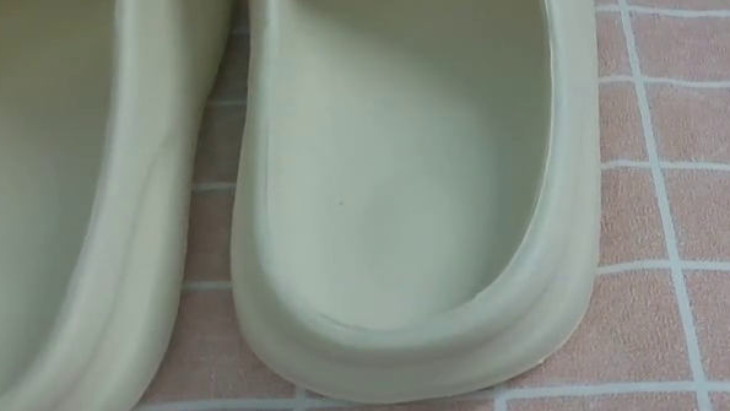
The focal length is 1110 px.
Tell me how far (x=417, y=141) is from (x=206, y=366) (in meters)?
0.088

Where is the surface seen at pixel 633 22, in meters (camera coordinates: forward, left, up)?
(0.393, -0.096, 0.066)

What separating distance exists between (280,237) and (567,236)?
74 mm

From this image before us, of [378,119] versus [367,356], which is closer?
[367,356]

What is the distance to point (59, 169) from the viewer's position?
35.4cm

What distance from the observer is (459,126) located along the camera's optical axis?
0.331 metres

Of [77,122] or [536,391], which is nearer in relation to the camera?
[536,391]

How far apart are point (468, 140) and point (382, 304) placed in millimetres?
62

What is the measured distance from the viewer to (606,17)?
394 mm

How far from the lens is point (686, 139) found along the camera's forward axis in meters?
0.345

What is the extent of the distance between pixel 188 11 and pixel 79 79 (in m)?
0.048

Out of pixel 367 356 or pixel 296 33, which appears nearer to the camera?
pixel 367 356

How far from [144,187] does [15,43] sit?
0.376 ft

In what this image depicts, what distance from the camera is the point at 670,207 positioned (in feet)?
1.064

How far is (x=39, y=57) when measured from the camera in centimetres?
38.4

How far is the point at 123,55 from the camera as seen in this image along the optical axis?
0.306 metres

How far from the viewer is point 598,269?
0.309 metres

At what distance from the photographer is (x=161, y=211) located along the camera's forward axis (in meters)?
0.307

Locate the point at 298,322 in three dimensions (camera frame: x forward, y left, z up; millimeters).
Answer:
(273, 16, -28)

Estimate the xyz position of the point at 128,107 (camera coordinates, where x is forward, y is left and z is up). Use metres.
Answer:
(0.302, 0.062, 0.026)

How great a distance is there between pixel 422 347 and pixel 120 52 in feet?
0.385
